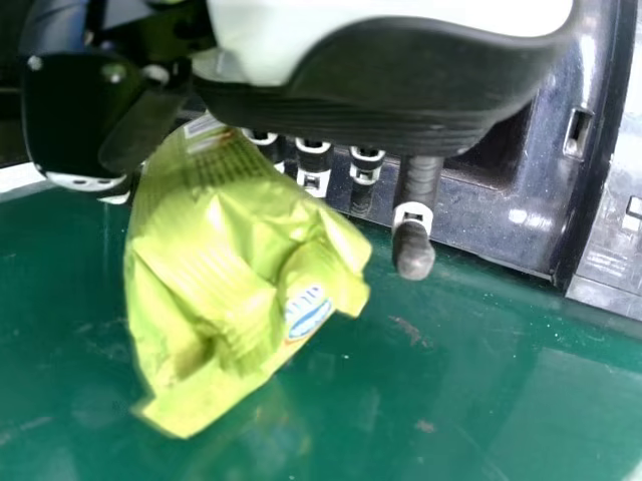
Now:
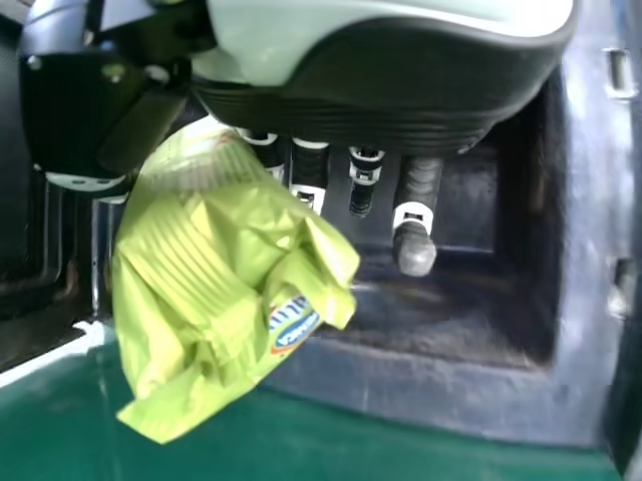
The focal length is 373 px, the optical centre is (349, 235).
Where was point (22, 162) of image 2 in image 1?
out of view
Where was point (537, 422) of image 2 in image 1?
[494, 237]
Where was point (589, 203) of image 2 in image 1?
[563, 60]
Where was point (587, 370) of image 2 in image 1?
[543, 198]
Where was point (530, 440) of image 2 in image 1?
[486, 254]
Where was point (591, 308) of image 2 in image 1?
[553, 144]
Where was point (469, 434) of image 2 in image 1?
[435, 238]
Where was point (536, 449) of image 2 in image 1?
[490, 262]
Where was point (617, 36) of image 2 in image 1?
out of view
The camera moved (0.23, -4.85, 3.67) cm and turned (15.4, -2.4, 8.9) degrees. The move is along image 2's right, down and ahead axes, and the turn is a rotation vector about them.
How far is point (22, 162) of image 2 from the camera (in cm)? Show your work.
Match in image 1: out of view, so can't triangulate
Depth by eye ~ 18.2 cm
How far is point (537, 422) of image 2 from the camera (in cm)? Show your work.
Match in image 1: (494, 237)
Lens distortion: too large to triangulate
Depth by eye ~ 15.2 cm
